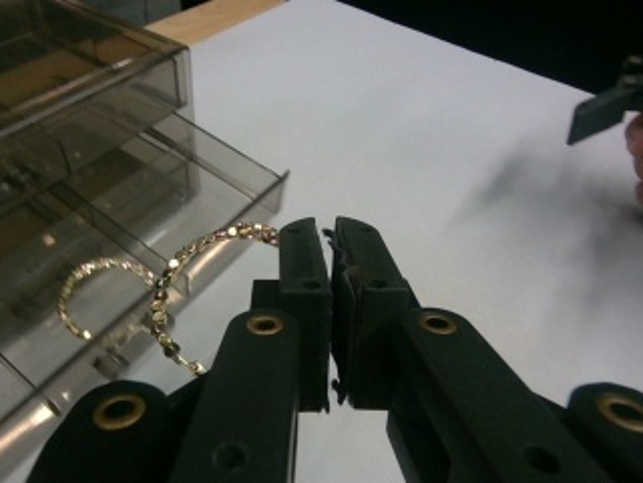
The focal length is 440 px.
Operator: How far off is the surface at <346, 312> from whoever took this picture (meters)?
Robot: 0.082
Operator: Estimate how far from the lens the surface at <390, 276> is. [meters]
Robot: 0.083
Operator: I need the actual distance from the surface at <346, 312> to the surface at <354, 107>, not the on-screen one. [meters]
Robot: 0.340
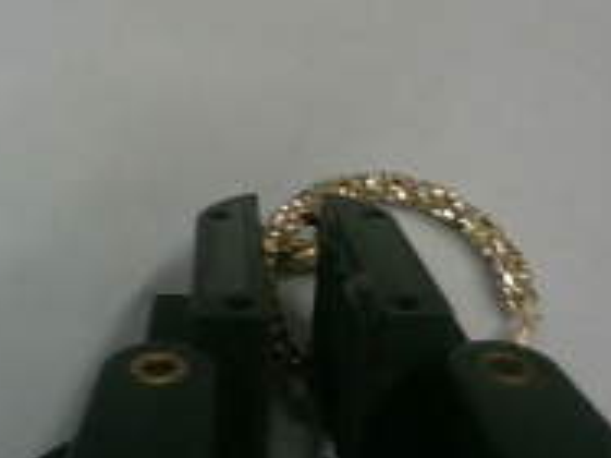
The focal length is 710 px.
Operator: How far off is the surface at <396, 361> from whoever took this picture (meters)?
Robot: 0.076
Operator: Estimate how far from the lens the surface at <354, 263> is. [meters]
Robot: 0.085
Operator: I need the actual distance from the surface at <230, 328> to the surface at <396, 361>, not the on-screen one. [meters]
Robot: 0.018
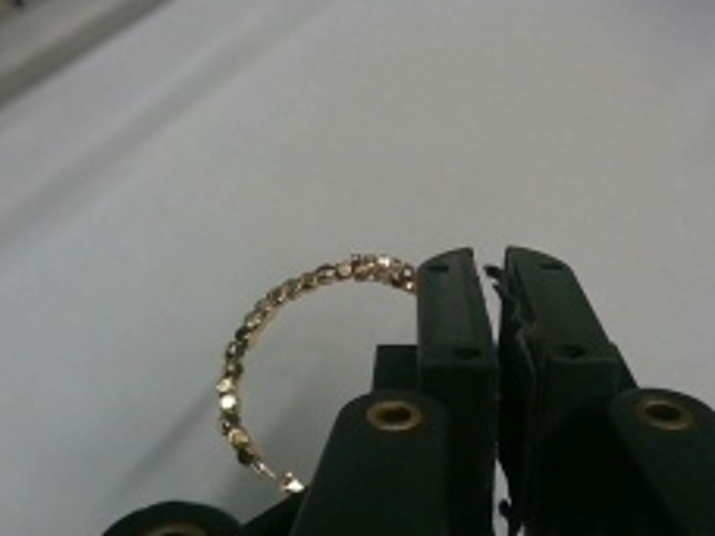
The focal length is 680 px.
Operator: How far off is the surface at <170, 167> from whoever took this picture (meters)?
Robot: 0.194
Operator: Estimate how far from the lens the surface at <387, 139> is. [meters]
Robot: 0.204
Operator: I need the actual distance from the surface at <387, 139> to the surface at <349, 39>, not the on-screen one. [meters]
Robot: 0.047
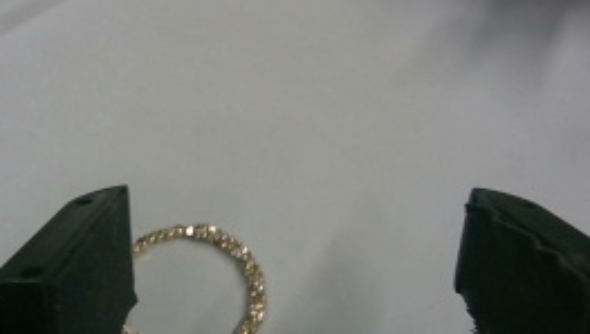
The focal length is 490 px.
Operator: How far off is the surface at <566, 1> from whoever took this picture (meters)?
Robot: 0.305
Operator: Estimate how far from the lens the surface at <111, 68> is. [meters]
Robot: 0.182
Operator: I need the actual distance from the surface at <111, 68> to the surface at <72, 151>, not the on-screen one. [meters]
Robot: 0.042
